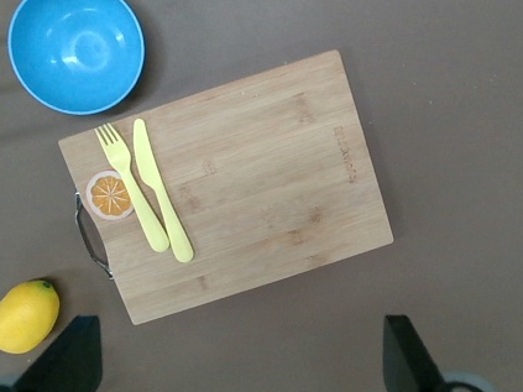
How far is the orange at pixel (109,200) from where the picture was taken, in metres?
0.541
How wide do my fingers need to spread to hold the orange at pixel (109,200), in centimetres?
4.6
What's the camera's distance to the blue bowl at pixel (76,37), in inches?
20.2
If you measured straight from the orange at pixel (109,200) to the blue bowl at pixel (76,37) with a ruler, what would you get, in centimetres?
18.3
